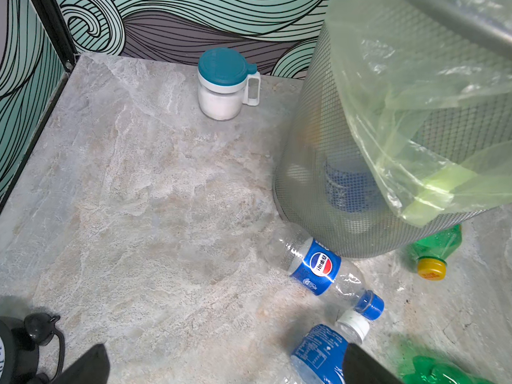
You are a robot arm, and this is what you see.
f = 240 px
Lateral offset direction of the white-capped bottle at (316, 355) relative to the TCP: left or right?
right
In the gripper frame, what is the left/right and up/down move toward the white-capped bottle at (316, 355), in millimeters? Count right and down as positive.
(96, 149)
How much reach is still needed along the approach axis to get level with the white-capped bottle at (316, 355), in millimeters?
102
